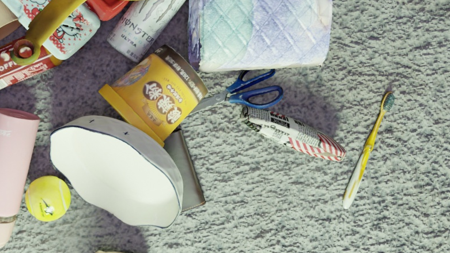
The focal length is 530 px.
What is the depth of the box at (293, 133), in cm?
77.2
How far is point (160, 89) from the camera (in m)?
0.68
